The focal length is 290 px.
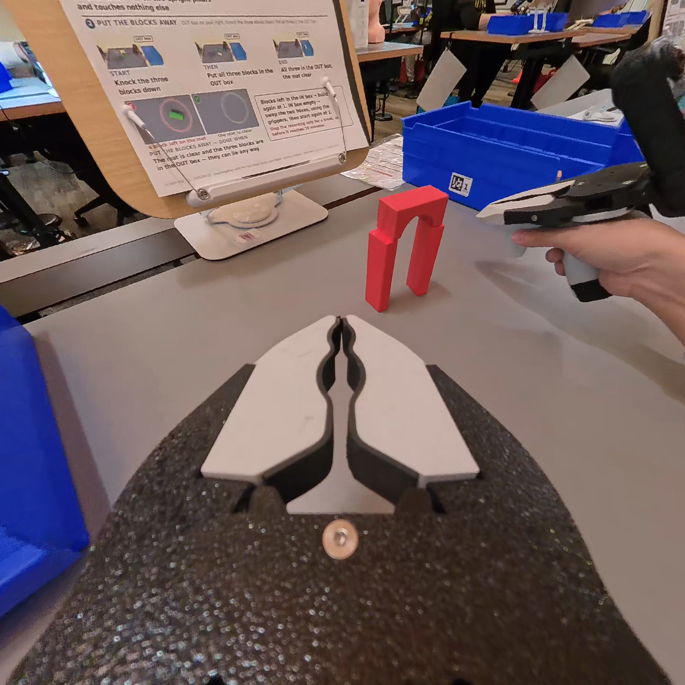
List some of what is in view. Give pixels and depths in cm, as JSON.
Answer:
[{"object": "grey table", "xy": [222, 333], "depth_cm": 32.5}, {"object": "printed instruction sheet", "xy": [222, 92], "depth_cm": 31.6}, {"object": "red arch block", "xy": [411, 213], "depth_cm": 26.5}, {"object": "blue bin", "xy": [500, 148], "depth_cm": 42.0}]

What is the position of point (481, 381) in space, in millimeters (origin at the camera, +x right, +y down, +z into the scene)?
(136, 38, 280)

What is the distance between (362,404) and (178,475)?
0.152 feet

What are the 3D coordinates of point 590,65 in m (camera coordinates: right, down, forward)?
(2.602, -2.909, 3.018)

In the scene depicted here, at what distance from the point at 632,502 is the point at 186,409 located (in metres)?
0.36

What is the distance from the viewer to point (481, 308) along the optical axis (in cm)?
34.7

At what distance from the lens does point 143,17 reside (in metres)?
0.27

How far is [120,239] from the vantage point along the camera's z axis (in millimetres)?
457

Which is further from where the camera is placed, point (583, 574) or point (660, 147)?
point (660, 147)

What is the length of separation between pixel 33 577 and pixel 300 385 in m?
0.21

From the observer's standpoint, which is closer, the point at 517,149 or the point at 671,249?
the point at 671,249

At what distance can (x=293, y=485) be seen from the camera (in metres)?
0.07

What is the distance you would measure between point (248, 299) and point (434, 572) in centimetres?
35.6

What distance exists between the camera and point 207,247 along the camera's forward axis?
0.43 m

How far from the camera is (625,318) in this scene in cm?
33.2

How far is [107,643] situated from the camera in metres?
0.04

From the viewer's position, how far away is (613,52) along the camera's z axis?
3201mm

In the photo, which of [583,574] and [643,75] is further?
[643,75]
